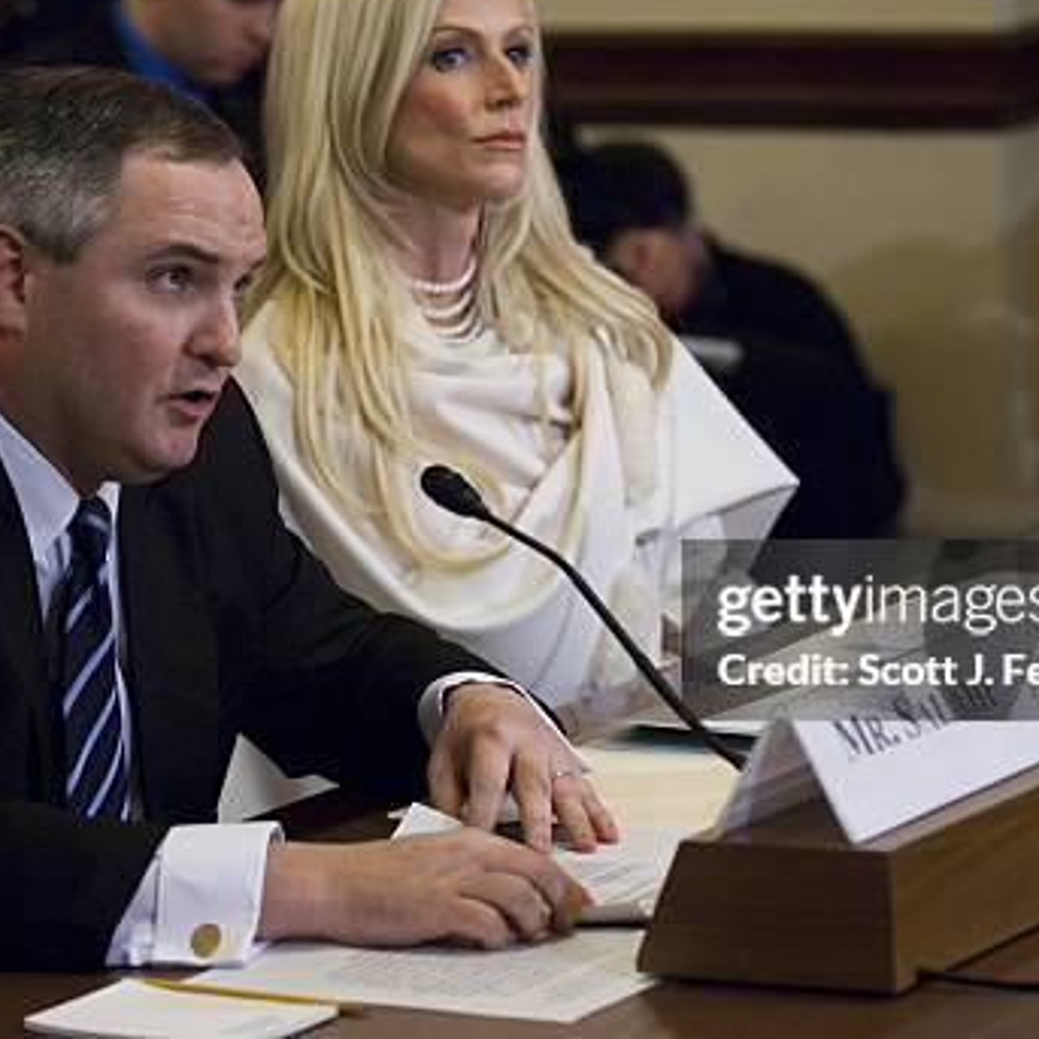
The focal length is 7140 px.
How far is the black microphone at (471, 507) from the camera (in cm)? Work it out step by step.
Edge pixels: (424, 469), (744, 757)
True span parallel to the image plane ≈ 30.2 cm
Span in pixels = √((744 - 424)² + (757 - 469)²) = 431 px
Distance = focal length · true span / span in pixels = 7140 · 30.2 / 431 = 500.3 cm
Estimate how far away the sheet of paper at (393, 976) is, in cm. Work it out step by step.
Edge pixels: (193, 979), (639, 959)
True span parallel to the image plane ≈ 26.7 cm
Span in pixels = √((639 - 193)² + (979 - 959)²) = 446 px
Distance = focal length · true span / span in pixels = 7140 · 26.7 / 446 = 427.4 cm
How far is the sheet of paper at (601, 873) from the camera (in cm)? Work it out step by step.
Edge pixels: (393, 837), (670, 868)
True span parallel to the image plane ≈ 18.4 cm
Span in pixels = √((670 - 393)² + (868 - 837)²) = 279 px
Distance = focal length · true span / span in pixels = 7140 · 18.4 / 279 = 470.9 cm
